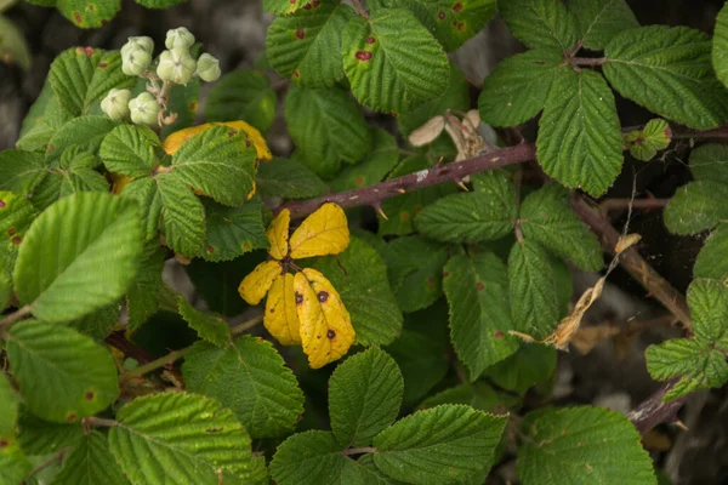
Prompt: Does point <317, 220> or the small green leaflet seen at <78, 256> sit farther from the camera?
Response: Point <317, 220>, I'd say.

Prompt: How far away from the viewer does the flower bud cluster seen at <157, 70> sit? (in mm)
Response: 483 millimeters.

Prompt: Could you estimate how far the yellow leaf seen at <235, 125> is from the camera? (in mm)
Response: 529 millimeters, roughly.

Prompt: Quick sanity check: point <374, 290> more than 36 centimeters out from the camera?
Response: Yes.

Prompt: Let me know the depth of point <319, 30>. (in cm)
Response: Point <319, 30> sits about 51.9 centimeters away.

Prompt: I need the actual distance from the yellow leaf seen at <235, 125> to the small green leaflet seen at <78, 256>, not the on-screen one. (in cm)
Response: Best guess: 14.6 centimeters.

